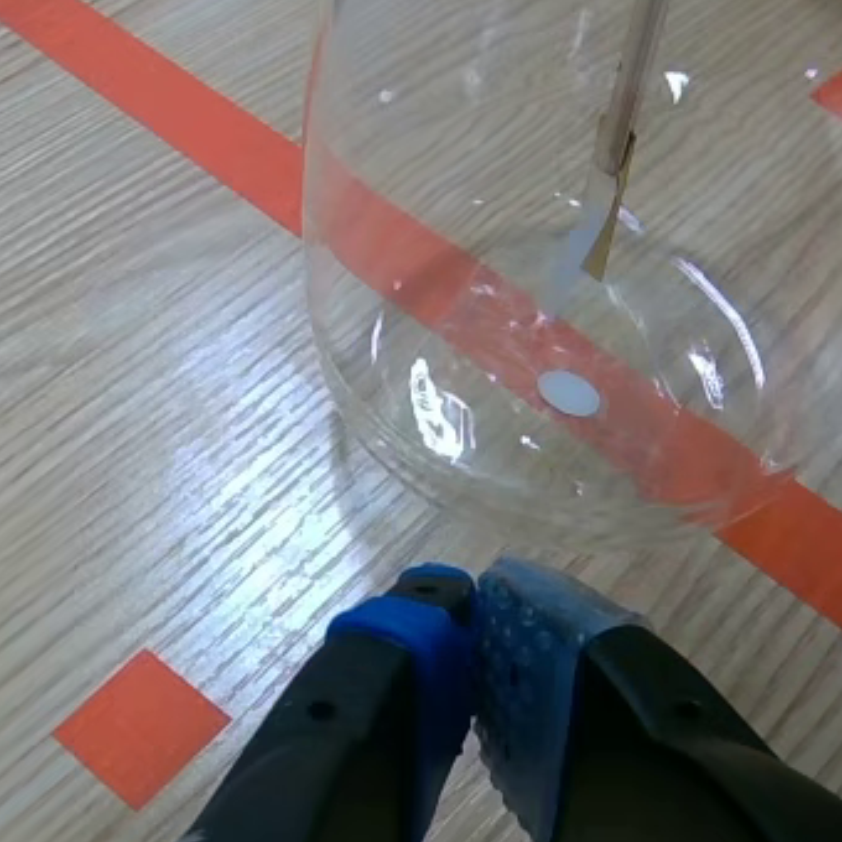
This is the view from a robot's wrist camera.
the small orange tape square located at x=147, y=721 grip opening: 0.020 meters
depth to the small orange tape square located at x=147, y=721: 0.152 meters
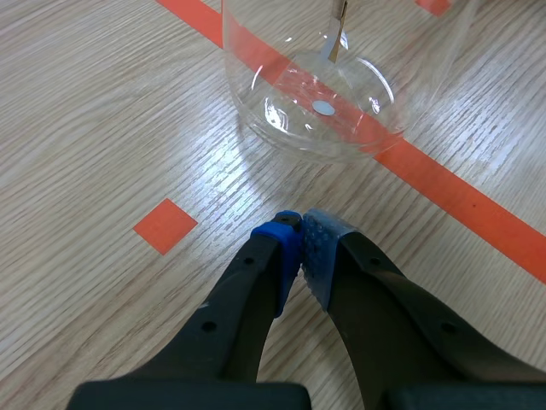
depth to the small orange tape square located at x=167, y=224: 0.145 meters
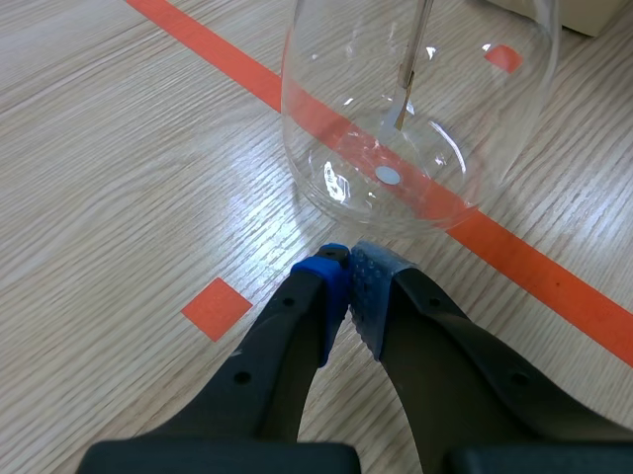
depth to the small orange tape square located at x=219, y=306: 0.152 meters
